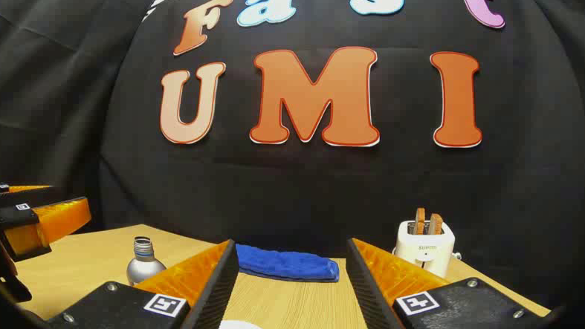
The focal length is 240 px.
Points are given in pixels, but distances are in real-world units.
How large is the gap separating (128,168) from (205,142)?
0.469 metres

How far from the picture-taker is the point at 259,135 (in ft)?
2.321

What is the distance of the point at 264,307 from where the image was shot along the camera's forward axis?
0.406m

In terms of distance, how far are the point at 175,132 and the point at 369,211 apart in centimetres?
72.6

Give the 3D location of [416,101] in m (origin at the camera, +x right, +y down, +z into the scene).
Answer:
(0.328, -0.179, 0.543)

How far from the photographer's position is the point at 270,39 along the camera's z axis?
71.6 cm

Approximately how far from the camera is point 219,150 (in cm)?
74.7

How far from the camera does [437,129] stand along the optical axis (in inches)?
20.56

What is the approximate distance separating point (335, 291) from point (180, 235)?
60.3cm

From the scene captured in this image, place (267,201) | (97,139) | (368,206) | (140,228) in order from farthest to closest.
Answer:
(97,139) > (140,228) > (267,201) > (368,206)

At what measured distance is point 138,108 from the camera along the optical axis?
34.95 inches

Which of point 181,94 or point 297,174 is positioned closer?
point 297,174

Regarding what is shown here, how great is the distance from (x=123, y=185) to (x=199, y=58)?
0.724m

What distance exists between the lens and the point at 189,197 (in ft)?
2.548

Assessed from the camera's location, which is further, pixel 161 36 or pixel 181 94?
pixel 161 36

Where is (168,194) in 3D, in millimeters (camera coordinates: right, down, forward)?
(-463, 141, 804)

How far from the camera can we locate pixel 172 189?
0.800 metres

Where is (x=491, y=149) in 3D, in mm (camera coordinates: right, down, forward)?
(524, -24, 463)

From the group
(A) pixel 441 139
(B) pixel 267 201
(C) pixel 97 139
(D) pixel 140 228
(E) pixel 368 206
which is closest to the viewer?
(A) pixel 441 139

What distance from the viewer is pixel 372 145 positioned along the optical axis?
0.596 m

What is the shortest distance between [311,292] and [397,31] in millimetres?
835

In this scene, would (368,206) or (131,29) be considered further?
(131,29)

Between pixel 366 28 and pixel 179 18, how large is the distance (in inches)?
37.25
